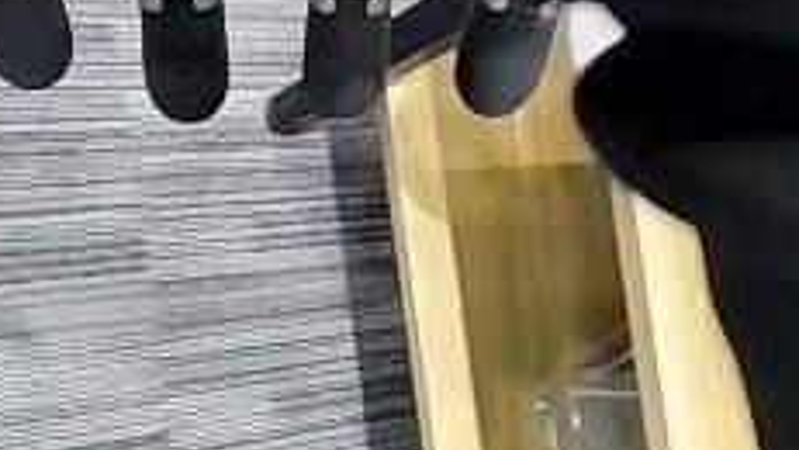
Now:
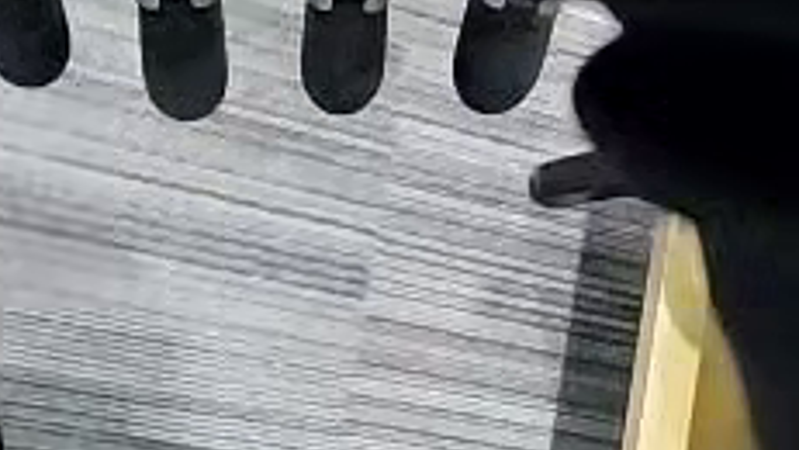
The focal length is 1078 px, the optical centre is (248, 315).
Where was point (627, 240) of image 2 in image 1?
[365, 143]
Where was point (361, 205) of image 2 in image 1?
[119, 183]
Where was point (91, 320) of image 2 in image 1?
out of view
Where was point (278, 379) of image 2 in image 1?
[83, 367]
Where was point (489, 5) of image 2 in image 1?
on the gripper
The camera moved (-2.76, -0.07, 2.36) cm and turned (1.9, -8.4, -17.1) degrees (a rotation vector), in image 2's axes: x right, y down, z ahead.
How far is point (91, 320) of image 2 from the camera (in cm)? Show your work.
Same point in image 1: out of view, so can't triangulate
Depth: about 54.9 cm
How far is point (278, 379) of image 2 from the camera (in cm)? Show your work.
Same point in image 1: (83, 367)
Lens distortion: small
With the camera's turn undone = (83, 367) rotated by (-1.9, 8.4, 17.1) degrees = (227, 375)
Parallax in x = 227 - 278 = -51 px
Pixels from centre = 227 - 248 = -21 px
Depth = (focal length * move right - pixels from centre * move ahead) / parallax = (1078 * (-2.76) - (-21) * 2.36) / (-51) = (-2975.28 - (-49.56)) / (-51) = -2925.72 / (-51) = 57.4 cm
